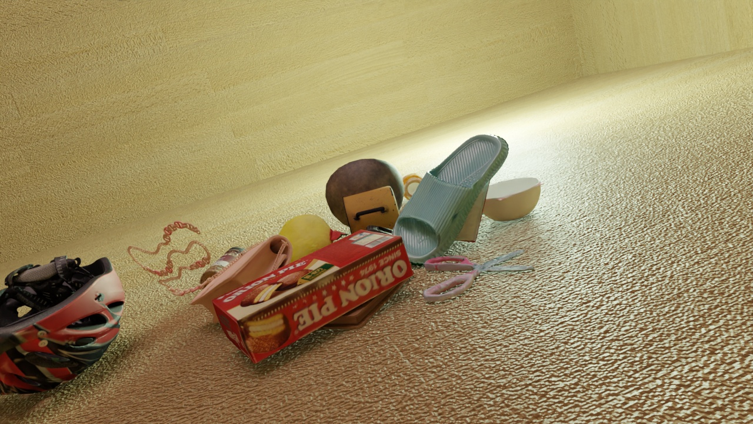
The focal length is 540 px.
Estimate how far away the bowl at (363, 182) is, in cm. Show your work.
Edges: (327, 203), (401, 177)
True size ≈ 15.9 cm
Size in pixels = √((401 − 327)² + (203 − 177)²) = 78 px
Distance = focal length × true size ÷ size in pixels = 540 × 15.9 ÷ 78 = 110.1 cm
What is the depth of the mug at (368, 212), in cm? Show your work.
Edges: (347, 218), (397, 205)
True size ≈ 9.5 cm
Size in pixels = √((397 − 347)² + (218 − 205)²) = 52 px
Distance = focal length × true size ÷ size in pixels = 540 × 9.5 ÷ 52 = 98.7 cm
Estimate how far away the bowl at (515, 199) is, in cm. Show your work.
Edges: (484, 205), (540, 194)
True size ≈ 9.7 cm
Size in pixels = √((540 − 484)² + (205 − 194)²) = 57 px
Distance = focal length × true size ÷ size in pixels = 540 × 9.7 ÷ 57 = 91.9 cm
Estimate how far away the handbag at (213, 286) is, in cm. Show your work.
Edges: (126, 251), (292, 251)
True size ≈ 24.2 cm
Size in pixels = 292 − 126 = 166 px
Distance = focal length × true size ÷ size in pixels = 540 × 24.2 ÷ 166 = 78.7 cm
